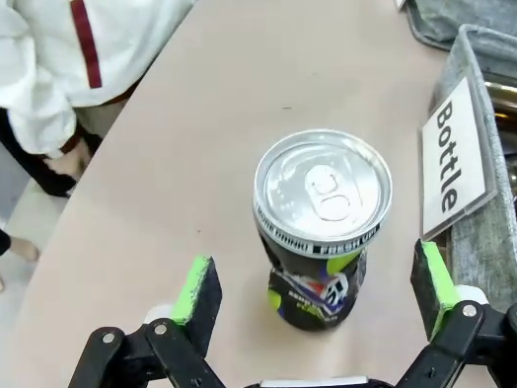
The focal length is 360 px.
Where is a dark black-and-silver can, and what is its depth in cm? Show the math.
Pixel: (323, 183)
Endpoints: (254, 205), (366, 246)
Apparent span = sqrt((366 - 254)^2 + (246 - 205)^2) = 119 px
Physical span ≈ 4.5 cm
Depth = focal length * physical span / apparent span = 360 * 4.5 / 119 = 13.6 cm
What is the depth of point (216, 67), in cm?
38.3
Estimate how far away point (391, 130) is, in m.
0.314
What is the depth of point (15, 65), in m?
0.405
